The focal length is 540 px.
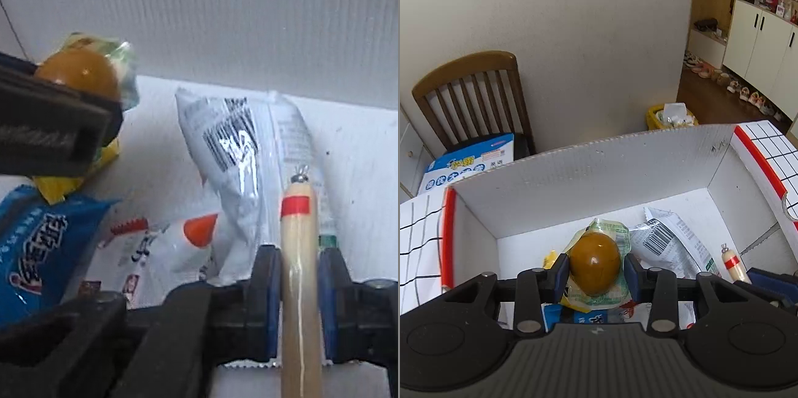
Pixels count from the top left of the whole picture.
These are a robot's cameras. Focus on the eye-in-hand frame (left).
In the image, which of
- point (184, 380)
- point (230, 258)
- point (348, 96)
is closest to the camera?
point (184, 380)

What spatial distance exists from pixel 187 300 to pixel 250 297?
0.014 meters

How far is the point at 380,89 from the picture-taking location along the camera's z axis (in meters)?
0.266

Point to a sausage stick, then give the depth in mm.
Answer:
(299,277), 133 mm

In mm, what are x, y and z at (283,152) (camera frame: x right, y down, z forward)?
(35, -19, 221)

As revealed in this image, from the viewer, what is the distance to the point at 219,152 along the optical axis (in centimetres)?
23.1

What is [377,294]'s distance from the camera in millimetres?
97

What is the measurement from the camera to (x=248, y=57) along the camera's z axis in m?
0.278

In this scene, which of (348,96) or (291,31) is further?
(348,96)

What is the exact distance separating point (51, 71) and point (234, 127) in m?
0.081

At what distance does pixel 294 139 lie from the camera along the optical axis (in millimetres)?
224

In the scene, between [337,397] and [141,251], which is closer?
[337,397]

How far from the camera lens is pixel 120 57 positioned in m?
0.218

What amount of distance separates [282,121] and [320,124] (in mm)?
61

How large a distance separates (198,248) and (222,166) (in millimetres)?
36

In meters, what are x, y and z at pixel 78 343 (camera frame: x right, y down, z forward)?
(-0.019, 0.022, 0.080)

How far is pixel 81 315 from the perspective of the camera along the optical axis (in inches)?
3.52

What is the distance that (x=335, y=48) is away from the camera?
0.253m
